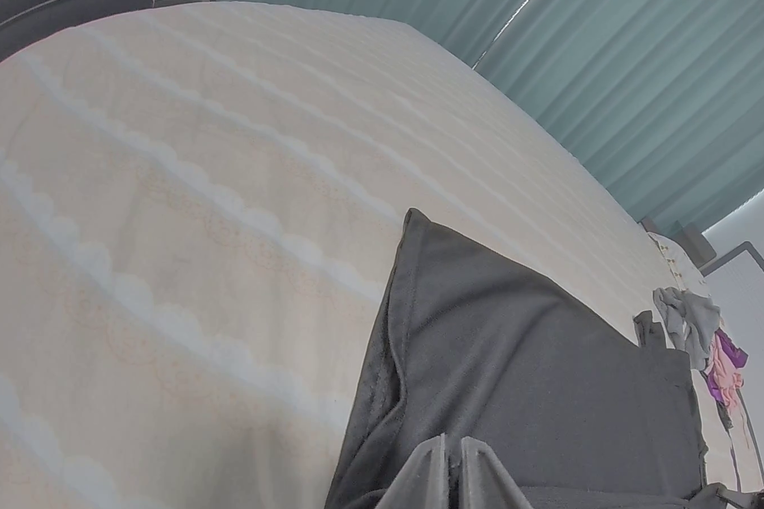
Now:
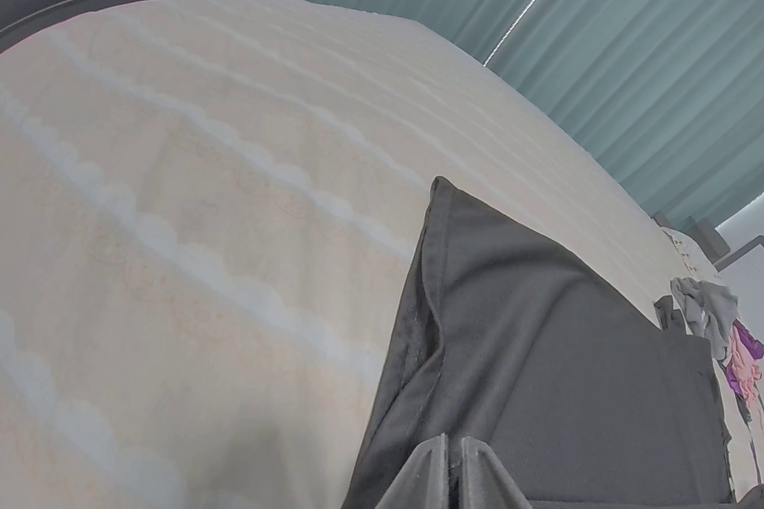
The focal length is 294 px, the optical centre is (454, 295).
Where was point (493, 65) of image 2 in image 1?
[483, 68]
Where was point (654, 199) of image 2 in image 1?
[641, 203]
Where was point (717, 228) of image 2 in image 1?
[704, 233]
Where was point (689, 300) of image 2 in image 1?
[671, 310]
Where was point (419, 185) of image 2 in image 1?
[392, 218]
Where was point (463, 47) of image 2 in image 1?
[452, 49]
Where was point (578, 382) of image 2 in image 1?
[543, 415]
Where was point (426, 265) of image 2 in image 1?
[393, 310]
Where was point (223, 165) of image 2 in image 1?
[194, 213]
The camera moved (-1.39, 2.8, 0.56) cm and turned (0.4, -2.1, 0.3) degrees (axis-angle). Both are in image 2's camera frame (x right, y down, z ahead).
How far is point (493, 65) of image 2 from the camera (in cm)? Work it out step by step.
Same point in image 1: (483, 68)
Lens distortion: too large to triangulate
Estimated depth ≈ 122.8 cm
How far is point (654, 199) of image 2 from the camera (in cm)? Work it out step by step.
Same point in image 1: (641, 203)
Lens distortion: too large to triangulate
Estimated depth ≈ 154.5 cm
